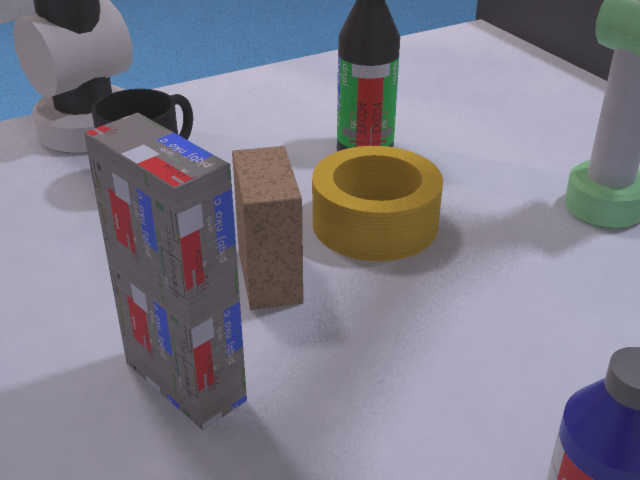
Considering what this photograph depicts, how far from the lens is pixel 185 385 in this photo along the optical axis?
510 mm

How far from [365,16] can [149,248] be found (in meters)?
0.363

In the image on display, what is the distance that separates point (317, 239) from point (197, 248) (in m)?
0.258

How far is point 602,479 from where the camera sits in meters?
0.392

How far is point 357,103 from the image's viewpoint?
2.521ft

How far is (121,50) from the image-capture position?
79.8cm

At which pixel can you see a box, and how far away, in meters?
(172, 263), 0.452 meters

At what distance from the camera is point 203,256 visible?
1.484ft

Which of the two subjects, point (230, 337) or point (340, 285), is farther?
point (340, 285)

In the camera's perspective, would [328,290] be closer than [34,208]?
Yes

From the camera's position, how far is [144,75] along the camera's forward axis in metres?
2.451

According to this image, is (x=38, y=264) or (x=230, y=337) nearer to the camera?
(x=230, y=337)

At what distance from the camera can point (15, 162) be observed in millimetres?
805

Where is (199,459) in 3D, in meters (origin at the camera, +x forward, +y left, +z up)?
(0.501, 0.075, -0.136)

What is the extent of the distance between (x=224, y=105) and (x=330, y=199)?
0.302 meters

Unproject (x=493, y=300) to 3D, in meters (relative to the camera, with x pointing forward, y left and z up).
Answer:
(0.629, -0.135, -0.047)

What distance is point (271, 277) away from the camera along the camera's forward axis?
0.604 metres

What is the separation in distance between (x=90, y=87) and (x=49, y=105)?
0.059 meters
